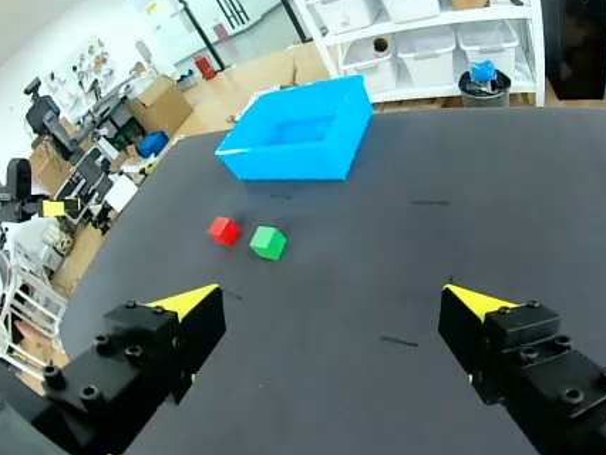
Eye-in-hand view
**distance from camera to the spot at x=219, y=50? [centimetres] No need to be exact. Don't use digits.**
three hundred seventy-three centimetres

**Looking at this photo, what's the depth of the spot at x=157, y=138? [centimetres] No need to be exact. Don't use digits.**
two hundred eighty-nine centimetres

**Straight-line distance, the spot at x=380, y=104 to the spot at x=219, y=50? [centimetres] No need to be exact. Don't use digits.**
three hundred twenty-seven centimetres

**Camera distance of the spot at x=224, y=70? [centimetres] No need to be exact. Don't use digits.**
three hundred eighty-six centimetres

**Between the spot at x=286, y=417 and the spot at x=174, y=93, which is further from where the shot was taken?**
the spot at x=174, y=93

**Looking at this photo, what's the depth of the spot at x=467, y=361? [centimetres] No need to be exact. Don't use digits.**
nine centimetres

